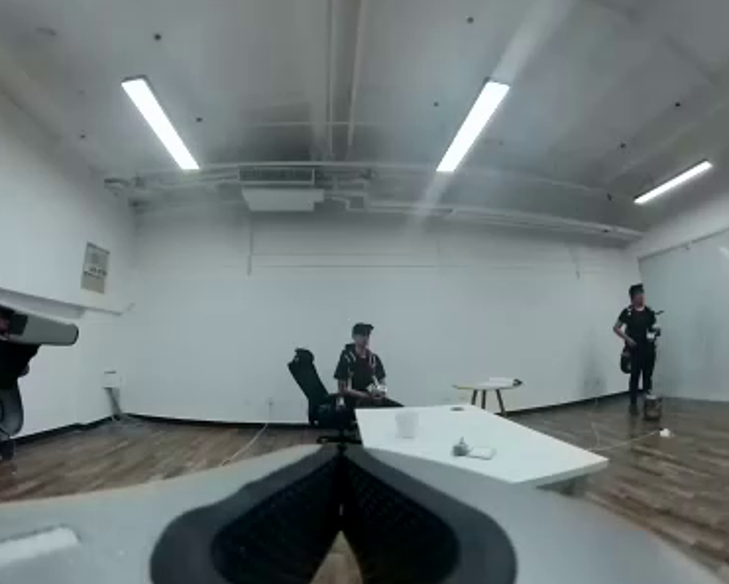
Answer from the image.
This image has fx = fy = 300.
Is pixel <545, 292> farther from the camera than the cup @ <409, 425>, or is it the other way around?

pixel <545, 292>

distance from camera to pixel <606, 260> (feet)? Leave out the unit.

13.6

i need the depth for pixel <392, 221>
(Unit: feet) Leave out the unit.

12.7

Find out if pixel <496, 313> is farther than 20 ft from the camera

No

